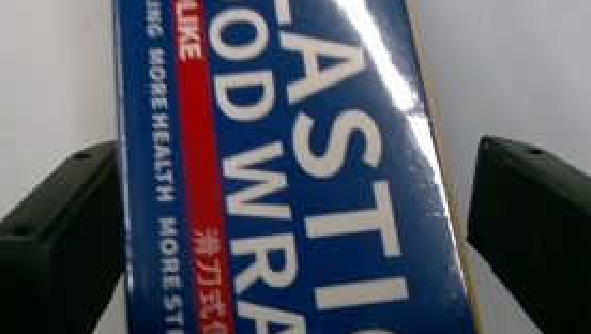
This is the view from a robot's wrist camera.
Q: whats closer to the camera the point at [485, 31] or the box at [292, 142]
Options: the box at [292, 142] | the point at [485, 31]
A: the box at [292, 142]
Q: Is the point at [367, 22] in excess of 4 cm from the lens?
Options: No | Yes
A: Yes
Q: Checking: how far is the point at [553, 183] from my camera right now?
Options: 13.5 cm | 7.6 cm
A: 7.6 cm
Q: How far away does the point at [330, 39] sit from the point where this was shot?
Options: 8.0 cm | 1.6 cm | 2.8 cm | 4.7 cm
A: 8.0 cm
